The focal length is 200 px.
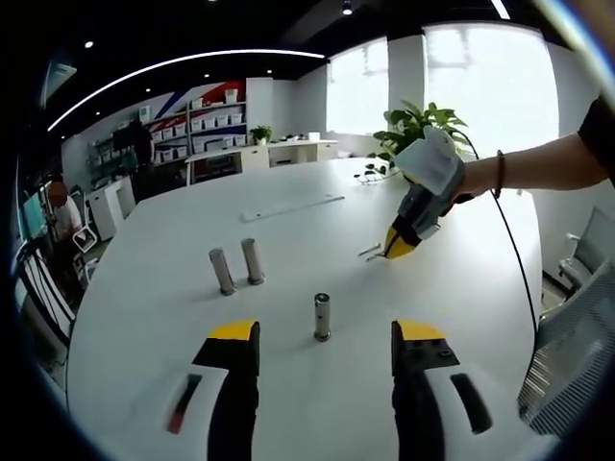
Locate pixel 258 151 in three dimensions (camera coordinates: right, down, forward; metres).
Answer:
(-0.903, -1.193, 2.664)

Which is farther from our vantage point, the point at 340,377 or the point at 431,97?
the point at 431,97

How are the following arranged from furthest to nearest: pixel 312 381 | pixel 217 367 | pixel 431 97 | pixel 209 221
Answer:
pixel 431 97 → pixel 209 221 → pixel 312 381 → pixel 217 367

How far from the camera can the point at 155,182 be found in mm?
3314

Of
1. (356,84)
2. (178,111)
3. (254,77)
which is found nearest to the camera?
(356,84)

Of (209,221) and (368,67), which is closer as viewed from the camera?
(209,221)

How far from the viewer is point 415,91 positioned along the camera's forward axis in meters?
1.99

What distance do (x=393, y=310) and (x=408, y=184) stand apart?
0.66 m

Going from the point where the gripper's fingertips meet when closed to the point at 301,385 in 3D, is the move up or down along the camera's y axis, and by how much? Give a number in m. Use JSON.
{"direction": "down", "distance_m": 0.082}

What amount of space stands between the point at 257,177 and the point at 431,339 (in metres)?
0.91

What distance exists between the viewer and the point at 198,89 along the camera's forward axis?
354.2 cm

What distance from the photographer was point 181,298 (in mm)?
237

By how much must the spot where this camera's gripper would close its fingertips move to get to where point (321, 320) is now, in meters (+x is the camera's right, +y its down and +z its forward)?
(-0.003, 0.023, 0.066)

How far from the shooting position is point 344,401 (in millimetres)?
135

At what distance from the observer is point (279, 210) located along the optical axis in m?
0.50

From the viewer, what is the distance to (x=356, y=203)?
1.812 ft

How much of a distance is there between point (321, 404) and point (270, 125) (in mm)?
5736

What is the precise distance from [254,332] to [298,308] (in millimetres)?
147

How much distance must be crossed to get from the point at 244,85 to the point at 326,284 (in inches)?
231.91

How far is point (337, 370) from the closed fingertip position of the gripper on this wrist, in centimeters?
9.1

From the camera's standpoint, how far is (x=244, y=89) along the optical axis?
4.12 m

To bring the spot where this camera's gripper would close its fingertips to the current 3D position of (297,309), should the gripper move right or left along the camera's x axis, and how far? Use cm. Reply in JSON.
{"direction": "left", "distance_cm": 3.2}

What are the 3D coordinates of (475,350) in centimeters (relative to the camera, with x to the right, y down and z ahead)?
(18.1, 13.6, 15.8)

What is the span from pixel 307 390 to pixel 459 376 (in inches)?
5.82

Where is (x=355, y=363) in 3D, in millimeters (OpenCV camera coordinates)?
(34, 129, 172)

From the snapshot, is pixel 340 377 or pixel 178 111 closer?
pixel 340 377

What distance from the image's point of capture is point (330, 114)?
12.832 ft
